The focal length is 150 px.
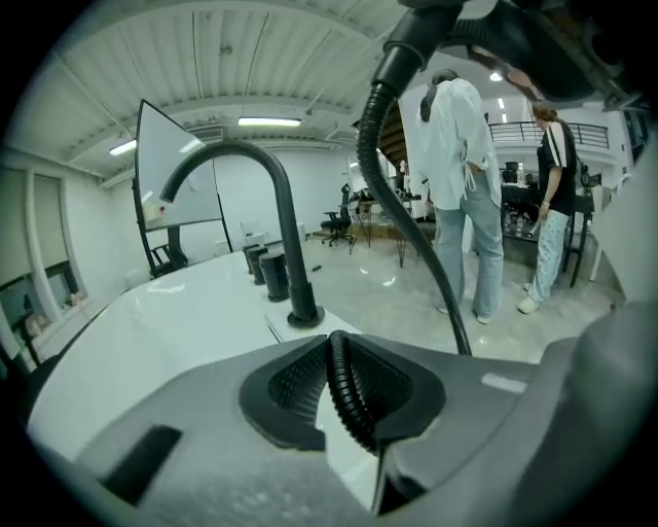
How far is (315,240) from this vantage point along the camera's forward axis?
3.677 m

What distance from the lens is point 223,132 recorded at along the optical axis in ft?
7.724

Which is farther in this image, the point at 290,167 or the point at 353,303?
the point at 290,167

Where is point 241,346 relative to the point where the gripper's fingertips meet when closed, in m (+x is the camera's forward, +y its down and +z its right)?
(0.098, 0.083, -0.154)

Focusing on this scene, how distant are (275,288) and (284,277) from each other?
26 millimetres

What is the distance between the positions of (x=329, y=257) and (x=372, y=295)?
1.157 metres

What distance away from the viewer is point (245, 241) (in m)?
3.373

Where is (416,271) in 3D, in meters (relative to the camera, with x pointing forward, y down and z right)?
(1.539, 0.113, 0.897)

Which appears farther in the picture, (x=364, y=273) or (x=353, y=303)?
(x=364, y=273)

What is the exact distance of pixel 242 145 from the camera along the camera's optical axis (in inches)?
7.37

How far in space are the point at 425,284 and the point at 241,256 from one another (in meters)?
1.432

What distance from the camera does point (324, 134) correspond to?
11.143 feet

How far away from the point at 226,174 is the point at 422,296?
4.169 m

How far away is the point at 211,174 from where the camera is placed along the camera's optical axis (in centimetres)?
135.2

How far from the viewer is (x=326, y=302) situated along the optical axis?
1.236 m

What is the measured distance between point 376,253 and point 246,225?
2.880 meters

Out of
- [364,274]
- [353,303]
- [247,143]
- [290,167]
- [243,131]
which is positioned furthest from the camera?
[290,167]

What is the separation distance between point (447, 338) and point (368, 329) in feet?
1.580

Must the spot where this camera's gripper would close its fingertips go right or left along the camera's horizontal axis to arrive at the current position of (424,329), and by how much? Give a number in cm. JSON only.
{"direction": "right", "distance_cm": 55.2}

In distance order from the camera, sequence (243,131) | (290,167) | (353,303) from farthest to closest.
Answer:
(290,167)
(243,131)
(353,303)

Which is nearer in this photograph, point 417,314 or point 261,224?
point 417,314

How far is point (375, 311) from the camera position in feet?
3.486

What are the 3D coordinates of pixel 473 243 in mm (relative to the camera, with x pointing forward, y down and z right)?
(1716, -239, 1949)

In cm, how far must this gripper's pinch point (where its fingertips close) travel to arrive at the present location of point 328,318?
10.3

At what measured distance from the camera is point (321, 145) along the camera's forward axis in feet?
11.801

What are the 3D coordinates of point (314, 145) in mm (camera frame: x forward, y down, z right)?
(3545, -3043, -496)

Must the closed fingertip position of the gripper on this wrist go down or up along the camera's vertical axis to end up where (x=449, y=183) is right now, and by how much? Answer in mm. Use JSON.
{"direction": "up", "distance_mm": 461}
